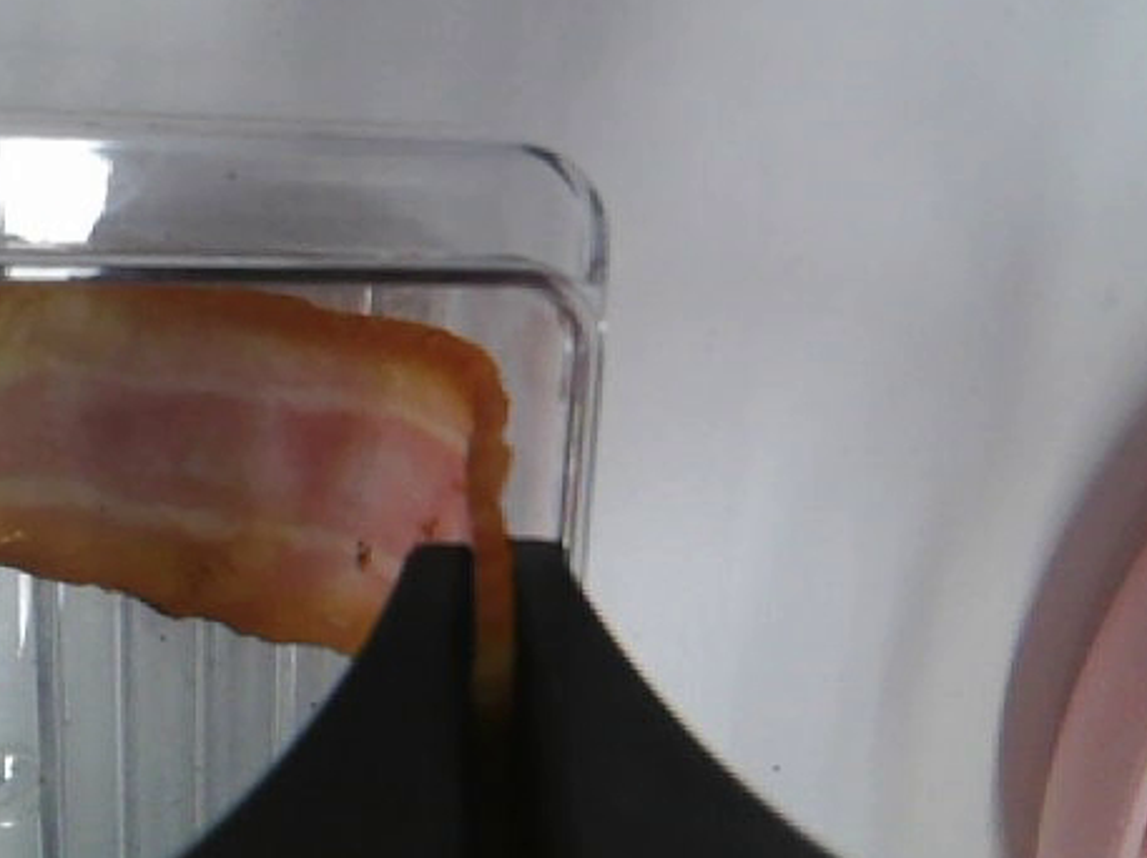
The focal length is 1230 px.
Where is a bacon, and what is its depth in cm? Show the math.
Position in the image: (207, 450)
Endpoints: (193, 616), (249, 292)
Span in pixels = sqrt((249 - 193)^2 + (616 - 292)^2) = 329 px
Physical span: about 4.3 cm
Depth = focal length * physical span / span in pixels = 1230 * 4.3 / 329 = 16.1 cm
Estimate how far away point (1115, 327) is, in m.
0.193
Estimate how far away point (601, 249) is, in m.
0.174
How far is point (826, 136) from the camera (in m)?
0.177
